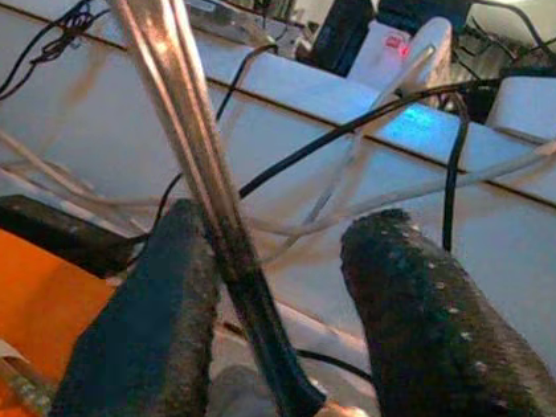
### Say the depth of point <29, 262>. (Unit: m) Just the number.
0.328

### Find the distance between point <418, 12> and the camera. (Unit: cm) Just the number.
47.9

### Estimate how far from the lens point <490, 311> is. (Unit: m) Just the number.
0.072

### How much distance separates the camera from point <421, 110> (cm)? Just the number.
41.7

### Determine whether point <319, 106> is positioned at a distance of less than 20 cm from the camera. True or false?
False.

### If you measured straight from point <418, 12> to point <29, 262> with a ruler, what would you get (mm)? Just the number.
383

